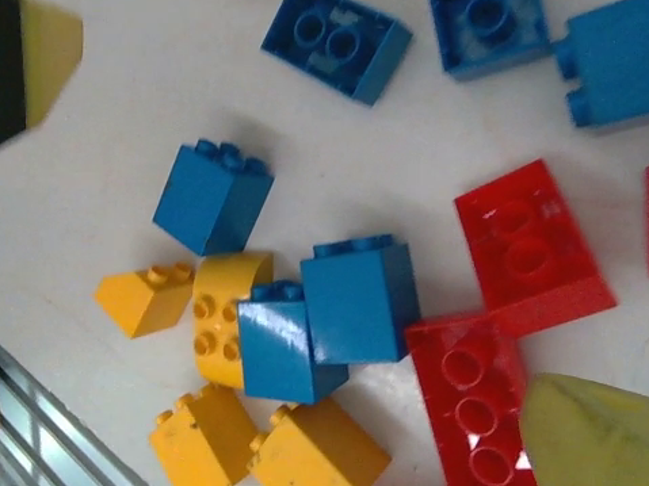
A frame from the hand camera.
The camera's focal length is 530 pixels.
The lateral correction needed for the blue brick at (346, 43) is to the right.
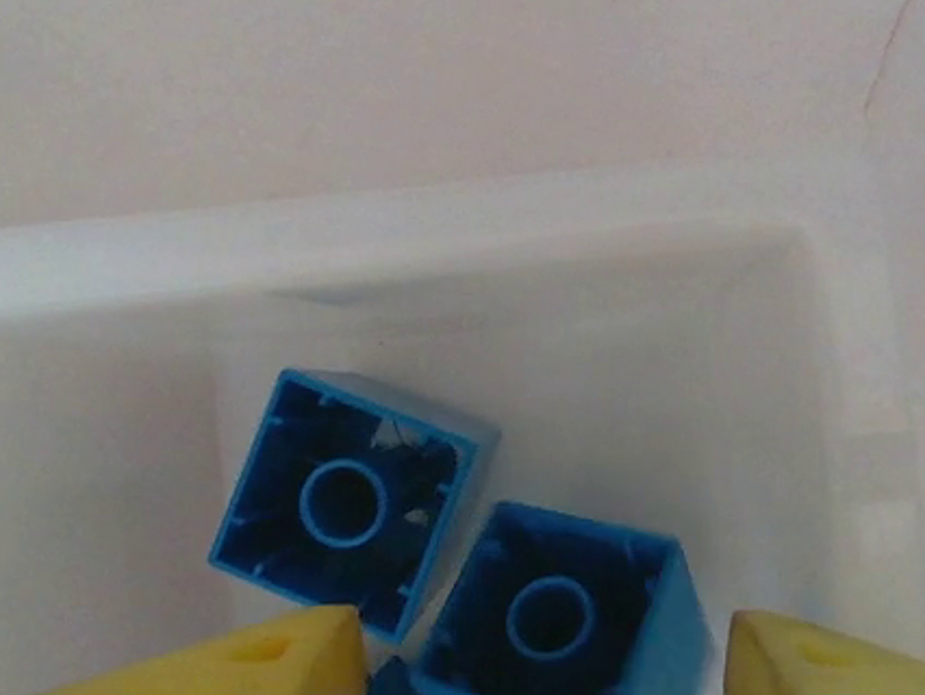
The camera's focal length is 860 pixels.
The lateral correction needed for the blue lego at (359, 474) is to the left.
